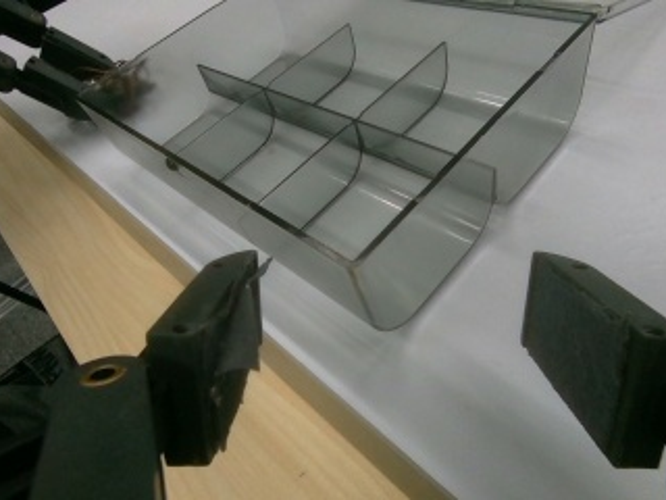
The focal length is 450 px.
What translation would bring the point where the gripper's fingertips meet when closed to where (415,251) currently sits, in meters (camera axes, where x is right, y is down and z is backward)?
(0.009, -0.006, -0.012)

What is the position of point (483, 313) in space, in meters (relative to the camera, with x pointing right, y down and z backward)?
(0.047, 0.020, -0.140)

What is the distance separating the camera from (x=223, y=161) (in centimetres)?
21.3

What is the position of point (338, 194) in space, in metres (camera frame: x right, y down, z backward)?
(0.002, -0.022, -0.183)

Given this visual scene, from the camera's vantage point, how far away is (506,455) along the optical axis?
11.5cm

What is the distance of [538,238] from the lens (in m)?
0.151

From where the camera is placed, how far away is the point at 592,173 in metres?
0.161

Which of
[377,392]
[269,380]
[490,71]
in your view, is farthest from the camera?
[490,71]

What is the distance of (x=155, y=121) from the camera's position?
240mm

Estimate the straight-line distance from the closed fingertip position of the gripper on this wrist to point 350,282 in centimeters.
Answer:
0.9

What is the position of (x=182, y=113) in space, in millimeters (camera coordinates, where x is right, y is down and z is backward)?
(-82, -74, -249)

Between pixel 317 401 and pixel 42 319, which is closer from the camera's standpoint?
pixel 317 401

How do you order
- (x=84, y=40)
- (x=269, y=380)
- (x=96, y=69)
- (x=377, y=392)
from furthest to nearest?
(x=84, y=40), (x=96, y=69), (x=269, y=380), (x=377, y=392)

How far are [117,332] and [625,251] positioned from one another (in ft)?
0.652

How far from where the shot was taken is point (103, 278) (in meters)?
0.225

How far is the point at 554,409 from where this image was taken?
118 millimetres

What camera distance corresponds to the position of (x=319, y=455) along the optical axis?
13.9 centimetres

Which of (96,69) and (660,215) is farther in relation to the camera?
(96,69)

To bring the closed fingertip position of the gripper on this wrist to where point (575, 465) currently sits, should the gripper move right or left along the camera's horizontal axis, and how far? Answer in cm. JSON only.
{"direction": "right", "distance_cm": 4.7}

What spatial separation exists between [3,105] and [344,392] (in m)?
0.372

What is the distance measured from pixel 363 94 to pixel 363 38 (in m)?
0.032

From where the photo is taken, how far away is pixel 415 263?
5.00 inches

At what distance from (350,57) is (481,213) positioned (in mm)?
132

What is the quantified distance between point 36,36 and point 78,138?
62 mm

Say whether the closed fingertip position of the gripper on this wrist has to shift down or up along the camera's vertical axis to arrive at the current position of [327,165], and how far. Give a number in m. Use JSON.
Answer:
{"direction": "up", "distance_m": 0.043}

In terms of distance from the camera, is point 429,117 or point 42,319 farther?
point 42,319

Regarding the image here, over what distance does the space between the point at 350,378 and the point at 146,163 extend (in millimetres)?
143
